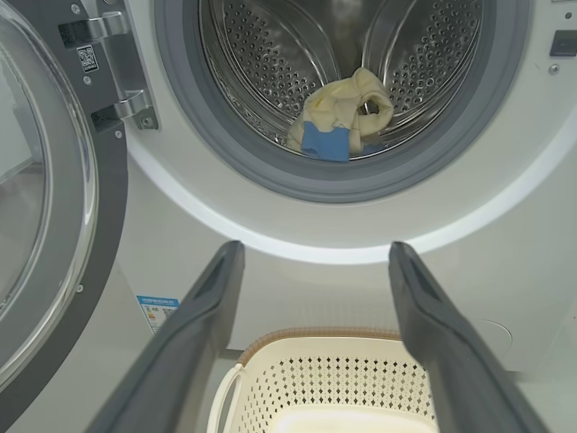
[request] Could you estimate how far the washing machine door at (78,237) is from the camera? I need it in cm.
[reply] 26.3 cm
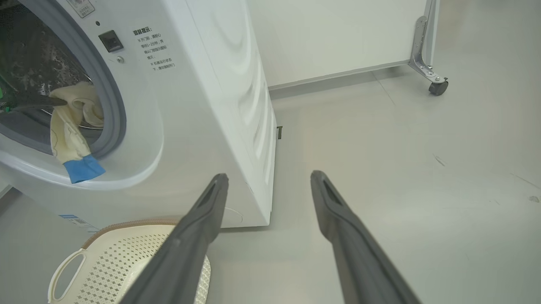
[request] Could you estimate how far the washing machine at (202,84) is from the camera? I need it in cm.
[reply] 25.9 cm
